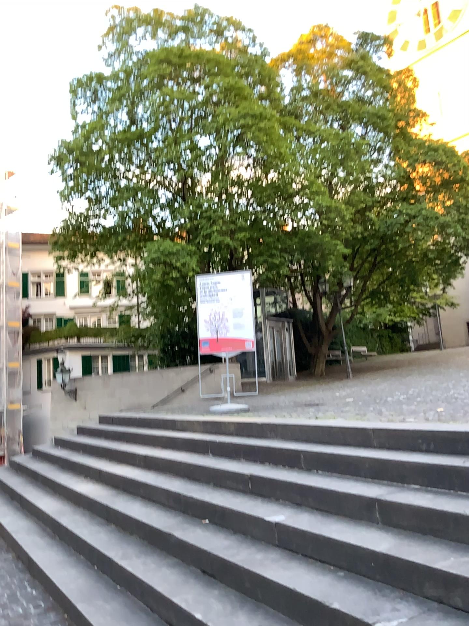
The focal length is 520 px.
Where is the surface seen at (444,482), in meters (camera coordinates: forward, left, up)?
(2.87, -1.17, -0.97)

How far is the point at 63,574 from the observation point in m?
3.73

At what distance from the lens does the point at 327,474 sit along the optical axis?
3.48m

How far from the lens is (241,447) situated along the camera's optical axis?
15.4ft

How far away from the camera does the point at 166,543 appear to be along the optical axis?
360cm

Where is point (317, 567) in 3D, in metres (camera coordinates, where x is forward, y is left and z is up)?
(2.65, -0.43, -1.33)

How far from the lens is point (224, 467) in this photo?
4.36 m

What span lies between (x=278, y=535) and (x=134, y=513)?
1.55 metres

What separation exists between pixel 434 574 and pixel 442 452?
3.82 ft

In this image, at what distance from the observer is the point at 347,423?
415cm

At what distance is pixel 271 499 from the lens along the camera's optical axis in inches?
143

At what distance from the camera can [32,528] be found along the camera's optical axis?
4805 millimetres

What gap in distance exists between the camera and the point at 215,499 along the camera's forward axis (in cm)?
379

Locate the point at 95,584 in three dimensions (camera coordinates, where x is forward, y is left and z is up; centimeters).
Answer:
(350, 93, -187)
